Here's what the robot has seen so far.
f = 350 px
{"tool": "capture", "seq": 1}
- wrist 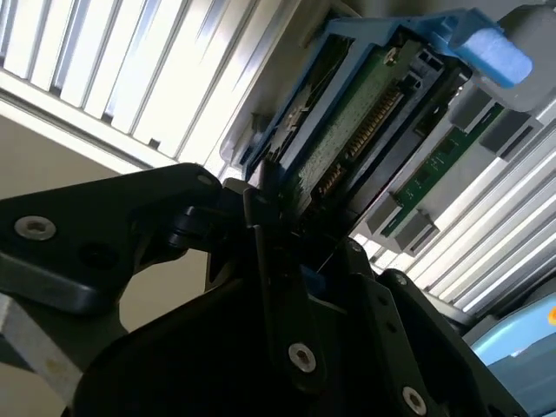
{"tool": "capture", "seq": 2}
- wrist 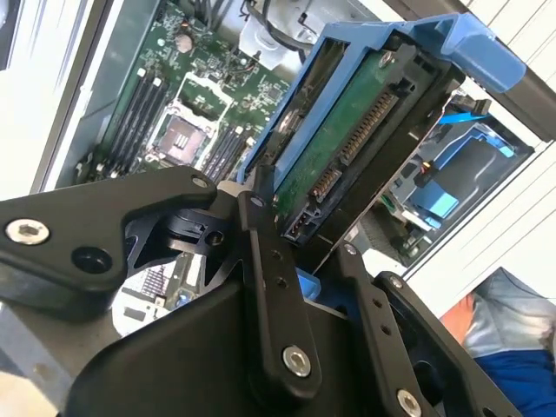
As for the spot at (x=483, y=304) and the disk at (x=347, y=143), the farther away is the spot at (x=483, y=304).
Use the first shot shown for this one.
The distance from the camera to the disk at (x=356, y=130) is 0.115 m.
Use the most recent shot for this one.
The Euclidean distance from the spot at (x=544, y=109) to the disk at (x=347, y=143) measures 0.325 m.
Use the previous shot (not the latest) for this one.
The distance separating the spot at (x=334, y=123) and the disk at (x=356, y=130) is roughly 0.020 m.
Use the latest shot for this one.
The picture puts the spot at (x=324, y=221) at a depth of 0.120 m.
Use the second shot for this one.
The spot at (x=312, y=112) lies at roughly 0.150 m from the camera.
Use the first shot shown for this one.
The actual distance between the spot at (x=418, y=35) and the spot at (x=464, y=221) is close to 0.268 m.
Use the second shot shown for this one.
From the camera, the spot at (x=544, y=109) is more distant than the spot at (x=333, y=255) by 0.205 m.
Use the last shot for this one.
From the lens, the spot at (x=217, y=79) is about 0.447 m away.
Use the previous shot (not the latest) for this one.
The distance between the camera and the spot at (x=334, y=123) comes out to 0.133 m.
